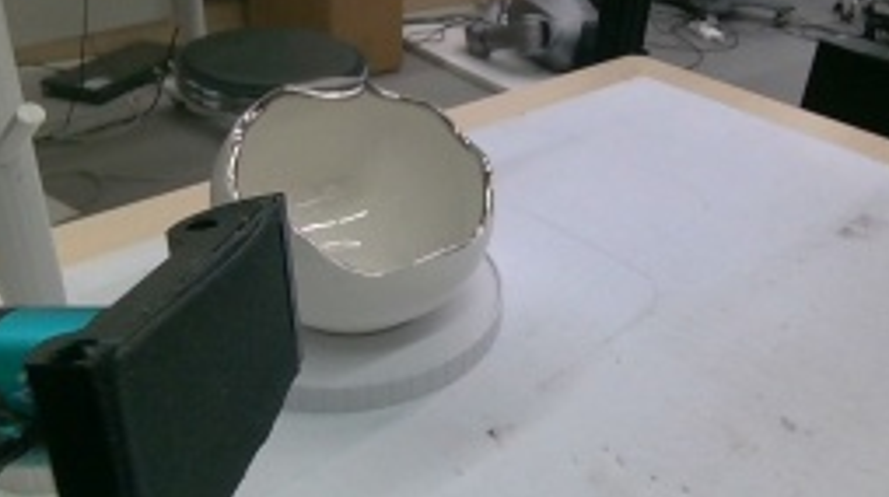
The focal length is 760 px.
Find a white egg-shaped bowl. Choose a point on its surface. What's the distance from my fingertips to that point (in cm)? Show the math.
Where the fingertips would meet: pixel (604, 246), depth ~ 11.4 cm
White egg-shaped bowl: pixel (383, 173), depth ~ 41.5 cm
Ahead = object depth - fingertip depth = 41.5 - 11.4 = 30.1 cm
Right of the fingertips ~ -9.5 cm
Down from the fingertips ~ -2.0 cm
Distance = sqrt(ahead**2 + right**2 + down**2) = sqrt(30.1**2 + (-9.5)**2 + (-2.0)**2) = 31.6 cm
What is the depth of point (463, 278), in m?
0.369
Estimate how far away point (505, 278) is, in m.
0.457
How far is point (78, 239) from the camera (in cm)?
45.9
